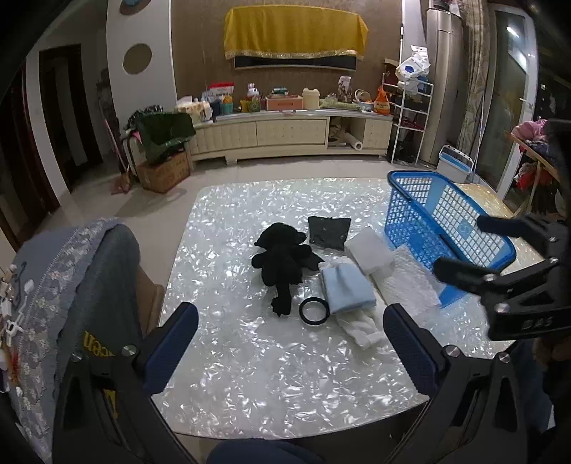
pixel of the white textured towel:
x=407, y=282
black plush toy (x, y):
x=282, y=261
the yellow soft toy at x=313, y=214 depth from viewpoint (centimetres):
no yellow soft toy in view
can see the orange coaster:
false
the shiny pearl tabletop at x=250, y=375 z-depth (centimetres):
25.0
